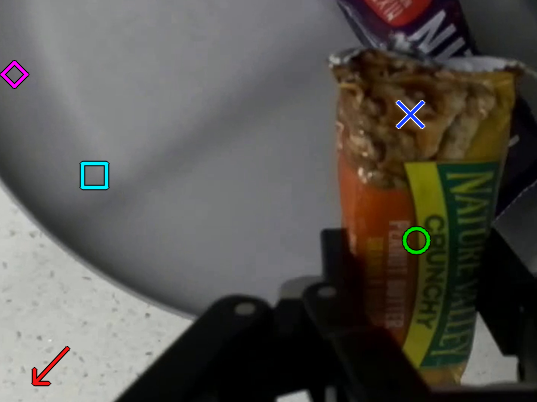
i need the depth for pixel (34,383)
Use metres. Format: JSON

{"estimate_m": 0.268}

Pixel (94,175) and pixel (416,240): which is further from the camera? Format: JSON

{"estimate": "pixel (94,175)"}

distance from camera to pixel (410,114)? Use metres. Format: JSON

{"estimate_m": 0.128}

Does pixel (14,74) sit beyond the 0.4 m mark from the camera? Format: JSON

{"estimate": false}

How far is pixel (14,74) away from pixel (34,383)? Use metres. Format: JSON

{"estimate_m": 0.144}

